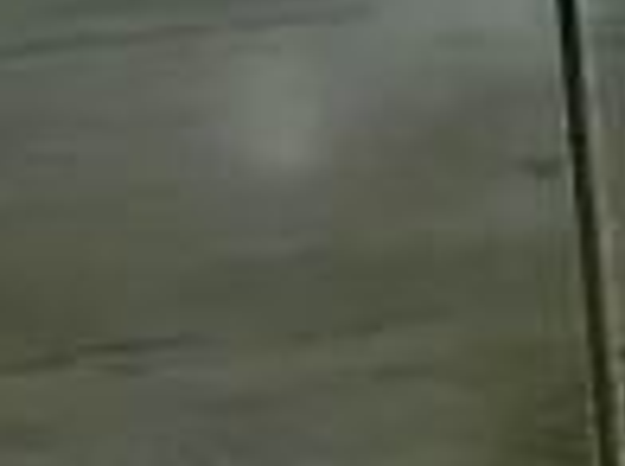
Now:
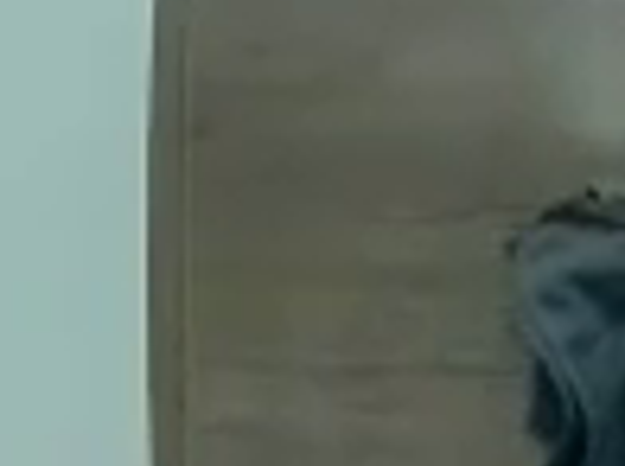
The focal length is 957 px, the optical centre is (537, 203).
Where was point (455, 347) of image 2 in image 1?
out of view
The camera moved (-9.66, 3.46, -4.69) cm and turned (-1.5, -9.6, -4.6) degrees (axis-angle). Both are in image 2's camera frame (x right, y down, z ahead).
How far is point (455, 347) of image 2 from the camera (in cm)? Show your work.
In image 1: out of view, so can't triangulate
Depth ≈ 44.1 cm
